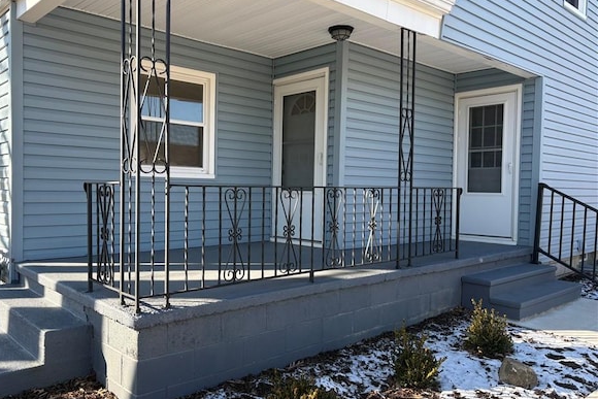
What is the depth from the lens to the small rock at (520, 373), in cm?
303.1
